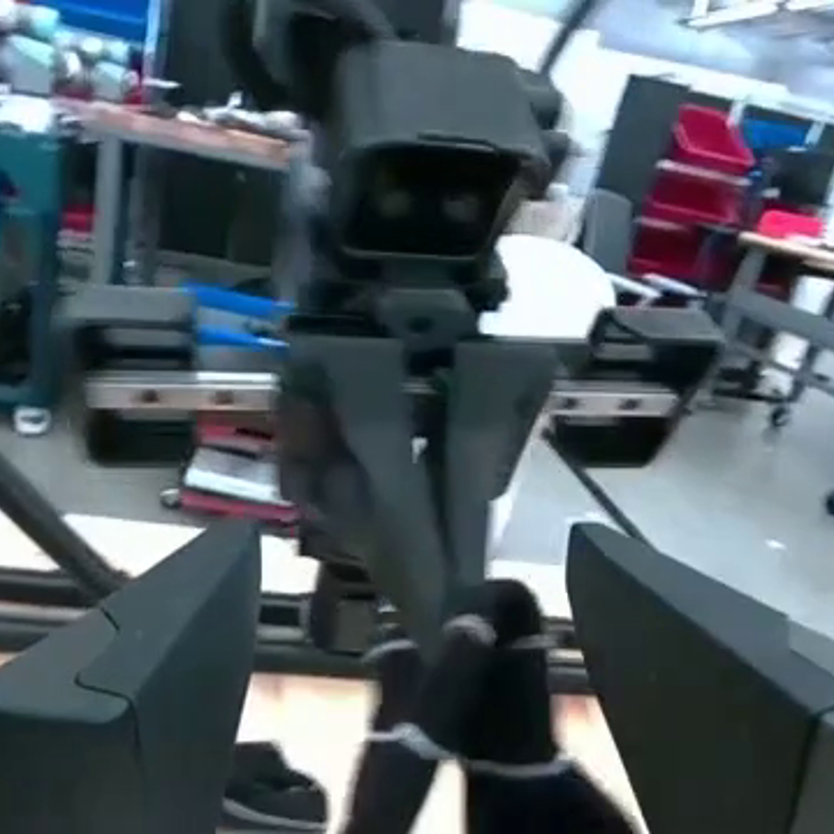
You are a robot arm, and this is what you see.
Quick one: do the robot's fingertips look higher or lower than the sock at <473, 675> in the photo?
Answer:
Higher.
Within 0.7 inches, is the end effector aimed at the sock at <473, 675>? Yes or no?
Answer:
No.
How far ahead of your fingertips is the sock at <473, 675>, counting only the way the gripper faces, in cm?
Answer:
1.6 centimetres.
